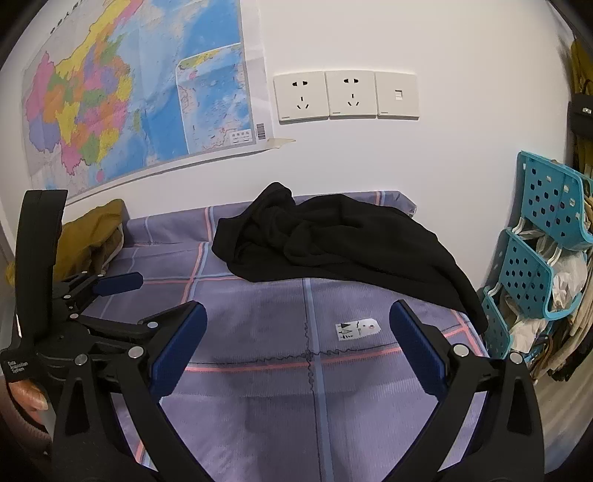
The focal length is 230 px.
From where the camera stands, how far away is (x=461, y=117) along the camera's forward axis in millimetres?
309

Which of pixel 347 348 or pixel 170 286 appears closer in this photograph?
pixel 347 348

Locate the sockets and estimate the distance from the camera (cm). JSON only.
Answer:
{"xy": [344, 96], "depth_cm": 30.0}

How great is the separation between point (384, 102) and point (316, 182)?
0.599 feet

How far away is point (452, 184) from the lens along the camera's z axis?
1.243 ft

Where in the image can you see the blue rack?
(537, 252)

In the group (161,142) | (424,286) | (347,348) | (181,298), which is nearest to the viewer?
(347,348)

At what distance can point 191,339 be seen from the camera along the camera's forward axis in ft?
0.285

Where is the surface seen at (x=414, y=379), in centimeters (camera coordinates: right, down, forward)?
(9.6, 11.3, 14.5)

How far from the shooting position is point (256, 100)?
12.12 inches

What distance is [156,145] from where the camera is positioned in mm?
340

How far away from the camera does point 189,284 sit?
0.286 metres

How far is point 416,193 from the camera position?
0.388m

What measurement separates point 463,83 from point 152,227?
699mm

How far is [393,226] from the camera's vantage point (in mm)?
263

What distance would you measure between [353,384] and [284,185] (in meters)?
0.297

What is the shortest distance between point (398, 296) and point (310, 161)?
0.830 feet

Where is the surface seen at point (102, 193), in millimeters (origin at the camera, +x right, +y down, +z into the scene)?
(-459, -113, 387)

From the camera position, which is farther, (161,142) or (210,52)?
(161,142)
